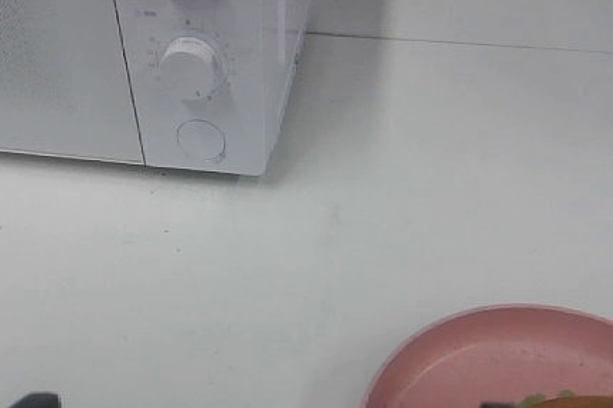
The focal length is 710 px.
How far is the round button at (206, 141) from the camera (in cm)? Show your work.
True size ~ 3.3 cm
Edges: (179, 141), (224, 141)
Size in pixels = 224 - 179 = 45 px
Distance from the camera = focal length * true size / size in pixels = 710 * 3.3 / 45 = 52.1 cm
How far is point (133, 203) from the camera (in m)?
0.518
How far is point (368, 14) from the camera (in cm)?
70.2
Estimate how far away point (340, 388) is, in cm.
40.2
